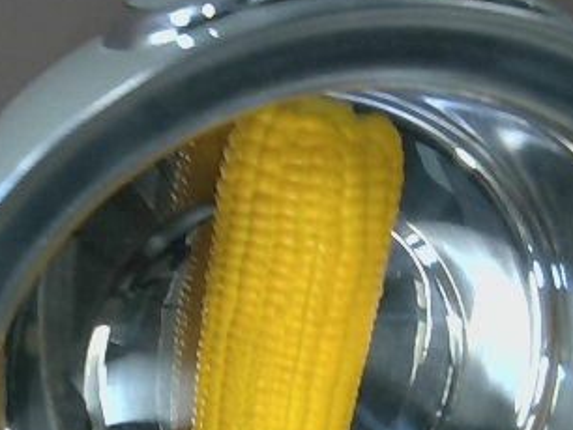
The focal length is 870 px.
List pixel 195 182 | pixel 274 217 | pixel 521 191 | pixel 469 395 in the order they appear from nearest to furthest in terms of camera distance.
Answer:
pixel 274 217 < pixel 195 182 < pixel 521 191 < pixel 469 395

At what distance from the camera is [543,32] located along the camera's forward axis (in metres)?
0.201

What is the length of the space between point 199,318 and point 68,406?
53mm

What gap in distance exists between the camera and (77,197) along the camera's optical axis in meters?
0.181

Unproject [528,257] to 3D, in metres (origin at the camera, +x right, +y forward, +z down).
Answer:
(0.077, 0.292, 0.014)

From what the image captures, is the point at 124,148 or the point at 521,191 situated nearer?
the point at 124,148

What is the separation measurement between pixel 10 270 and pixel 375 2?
0.312 ft

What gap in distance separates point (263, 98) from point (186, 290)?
4.02 inches

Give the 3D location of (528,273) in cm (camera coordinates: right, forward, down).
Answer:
(7.8, 29.5, 2.0)

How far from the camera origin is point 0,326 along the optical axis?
185 mm

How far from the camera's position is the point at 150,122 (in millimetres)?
182

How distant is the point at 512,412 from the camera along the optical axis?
1.006 feet

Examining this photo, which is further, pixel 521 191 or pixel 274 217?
pixel 521 191

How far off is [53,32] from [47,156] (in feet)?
0.446

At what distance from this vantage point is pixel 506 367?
308 mm

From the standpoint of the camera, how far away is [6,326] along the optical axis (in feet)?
0.612

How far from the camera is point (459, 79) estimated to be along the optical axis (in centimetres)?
20.4

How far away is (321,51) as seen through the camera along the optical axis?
0.189 metres

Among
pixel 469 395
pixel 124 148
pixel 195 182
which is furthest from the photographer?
pixel 469 395

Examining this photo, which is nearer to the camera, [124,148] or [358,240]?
[124,148]

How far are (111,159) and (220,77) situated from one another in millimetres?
28

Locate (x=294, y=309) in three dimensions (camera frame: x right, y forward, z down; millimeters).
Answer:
(2, 237, 26)

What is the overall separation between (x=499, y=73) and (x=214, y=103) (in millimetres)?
66
